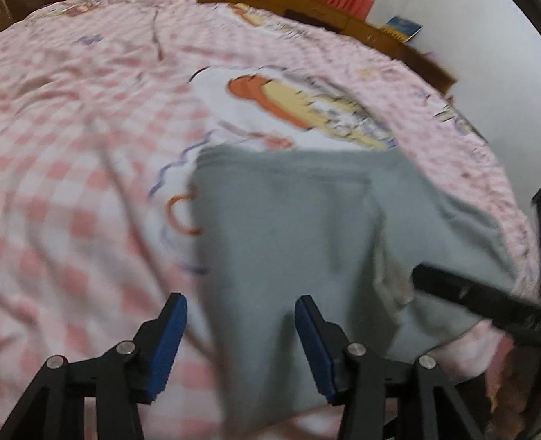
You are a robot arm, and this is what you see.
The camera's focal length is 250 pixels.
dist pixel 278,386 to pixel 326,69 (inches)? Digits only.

21.9

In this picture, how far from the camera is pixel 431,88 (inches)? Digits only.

28.8

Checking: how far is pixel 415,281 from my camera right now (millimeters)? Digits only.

125

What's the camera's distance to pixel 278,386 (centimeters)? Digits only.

11.1

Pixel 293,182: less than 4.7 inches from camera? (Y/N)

N

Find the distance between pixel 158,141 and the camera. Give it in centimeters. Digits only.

18.3

